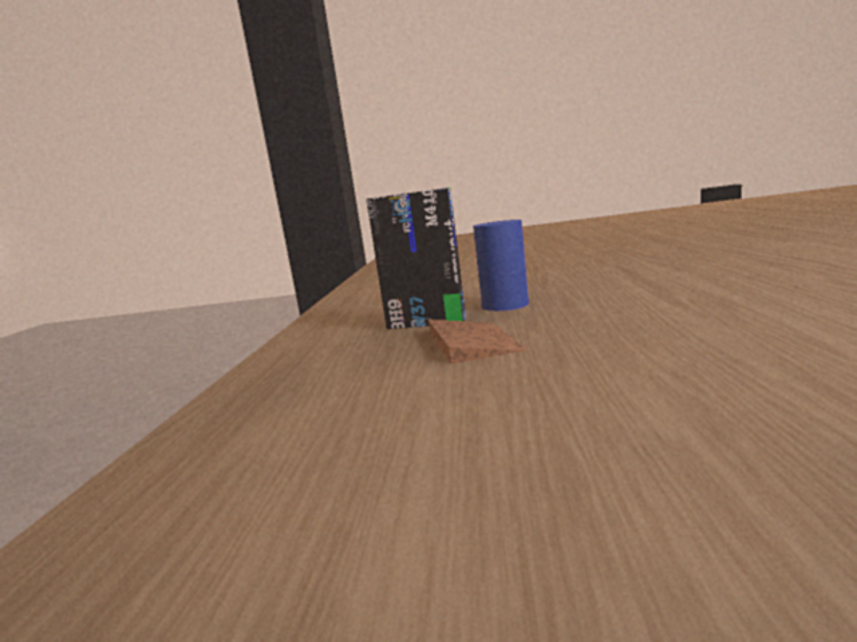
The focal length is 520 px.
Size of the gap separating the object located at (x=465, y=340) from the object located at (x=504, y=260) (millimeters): 35 mm
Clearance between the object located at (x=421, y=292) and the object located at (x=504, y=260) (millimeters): 25 mm
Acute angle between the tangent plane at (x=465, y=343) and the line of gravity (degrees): 77°
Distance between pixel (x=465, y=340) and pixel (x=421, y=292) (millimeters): 84 mm
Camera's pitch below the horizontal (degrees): 14°
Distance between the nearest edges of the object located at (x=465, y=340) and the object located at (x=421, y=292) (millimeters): 11 mm
